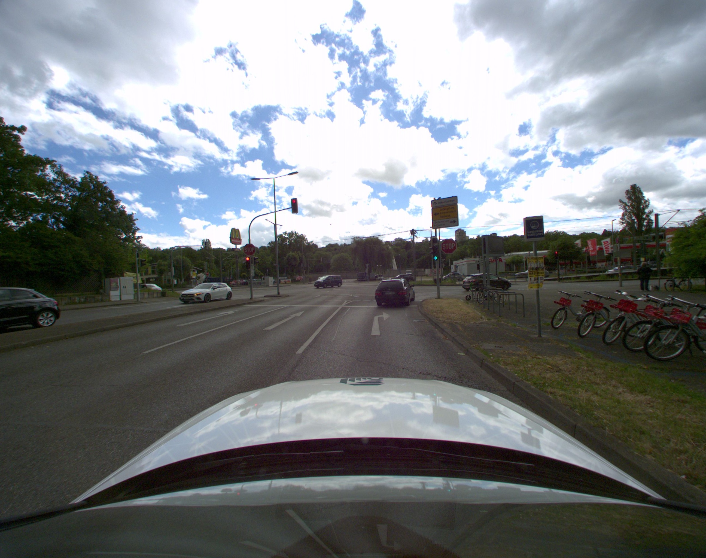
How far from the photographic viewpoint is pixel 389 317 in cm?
1025

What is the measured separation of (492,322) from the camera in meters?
8.97

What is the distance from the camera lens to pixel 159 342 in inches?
257

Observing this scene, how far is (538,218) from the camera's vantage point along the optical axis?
22.0 ft

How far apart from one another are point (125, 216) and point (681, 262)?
3860 cm

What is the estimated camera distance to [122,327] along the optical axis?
28.2ft

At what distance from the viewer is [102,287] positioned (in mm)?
20422

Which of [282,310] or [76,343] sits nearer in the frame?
[76,343]

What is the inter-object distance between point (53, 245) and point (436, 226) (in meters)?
24.5

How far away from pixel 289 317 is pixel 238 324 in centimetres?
212

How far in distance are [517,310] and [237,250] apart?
232 ft

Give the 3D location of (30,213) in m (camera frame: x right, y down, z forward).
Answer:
(-23.50, -4.51, 18.95)

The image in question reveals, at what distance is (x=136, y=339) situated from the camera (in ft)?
22.1

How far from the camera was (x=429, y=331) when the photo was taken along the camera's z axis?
24.9ft

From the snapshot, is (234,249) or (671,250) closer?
(671,250)

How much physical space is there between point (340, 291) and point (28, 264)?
22145 millimetres

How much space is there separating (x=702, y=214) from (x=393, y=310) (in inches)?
855

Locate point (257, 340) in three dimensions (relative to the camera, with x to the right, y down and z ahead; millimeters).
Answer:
(-2511, 1571, 6613)

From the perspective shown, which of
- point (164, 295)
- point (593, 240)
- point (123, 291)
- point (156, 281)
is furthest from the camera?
point (156, 281)

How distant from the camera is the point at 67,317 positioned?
954 cm

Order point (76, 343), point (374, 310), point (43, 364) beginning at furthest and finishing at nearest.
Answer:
point (374, 310) → point (76, 343) → point (43, 364)

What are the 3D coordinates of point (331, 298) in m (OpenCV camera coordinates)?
(-2.03, 1.63, 20.59)

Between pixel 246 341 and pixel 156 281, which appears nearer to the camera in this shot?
pixel 246 341
